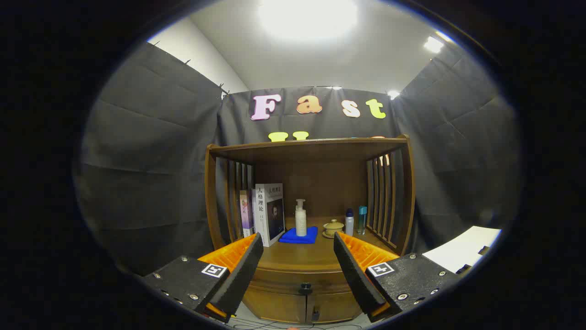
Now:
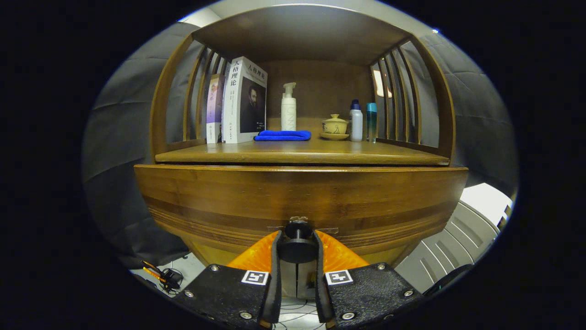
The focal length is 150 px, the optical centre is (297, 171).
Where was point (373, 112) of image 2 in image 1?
[363, 214]
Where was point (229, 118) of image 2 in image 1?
[261, 232]
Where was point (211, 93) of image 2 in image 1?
[243, 207]
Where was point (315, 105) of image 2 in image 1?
[320, 205]
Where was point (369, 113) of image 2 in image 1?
[360, 216]
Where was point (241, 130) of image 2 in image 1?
[270, 238]
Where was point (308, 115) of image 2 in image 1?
[315, 215]
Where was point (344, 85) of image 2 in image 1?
[343, 185]
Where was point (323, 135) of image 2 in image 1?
[324, 235]
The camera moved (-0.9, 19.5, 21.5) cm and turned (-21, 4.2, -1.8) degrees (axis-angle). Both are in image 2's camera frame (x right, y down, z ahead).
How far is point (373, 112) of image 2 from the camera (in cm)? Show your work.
In image 1: (363, 214)
Lens distortion: too large to triangulate
Depth by eye ≈ 37.7 cm
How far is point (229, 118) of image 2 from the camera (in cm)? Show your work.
In image 1: (261, 232)
Lens distortion: too large to triangulate
Depth by eye ≈ 29.8 cm
